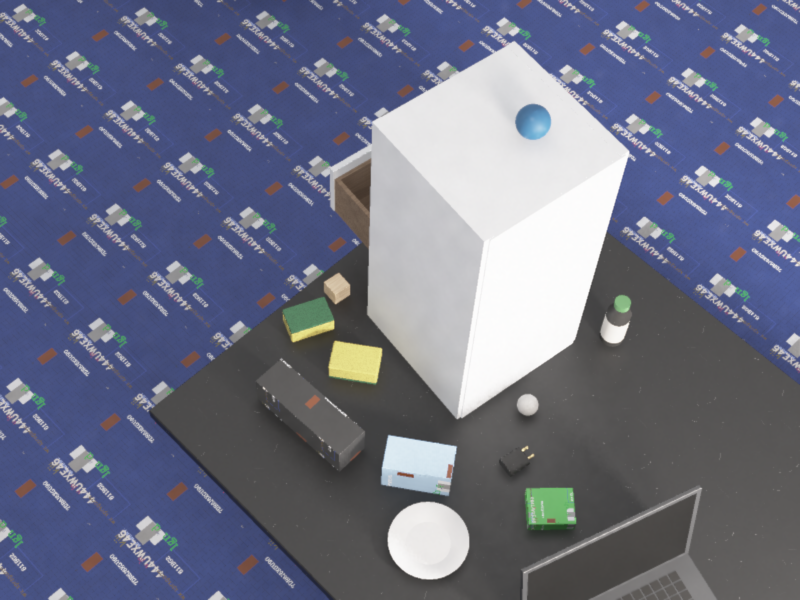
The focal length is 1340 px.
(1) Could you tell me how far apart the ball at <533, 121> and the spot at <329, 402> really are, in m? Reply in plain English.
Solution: Measured in 3D, the distance from the ball at <533, 121> to the spot at <329, 402> is 0.68 meters.
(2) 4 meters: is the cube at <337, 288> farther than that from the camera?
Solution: No
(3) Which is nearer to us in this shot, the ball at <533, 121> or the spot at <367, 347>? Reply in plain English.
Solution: Between the spot at <367, 347> and the ball at <533, 121>, the nearer to the camera turns out to be the ball at <533, 121>.
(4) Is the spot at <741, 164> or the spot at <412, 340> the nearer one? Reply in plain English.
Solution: Comparing how far the spot at <741, 164> and the spot at <412, 340> are from the camera, the nearer is the spot at <412, 340>.
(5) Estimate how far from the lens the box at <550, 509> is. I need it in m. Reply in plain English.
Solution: The z-distance from the camera to the box at <550, 509> is 2.40 meters.
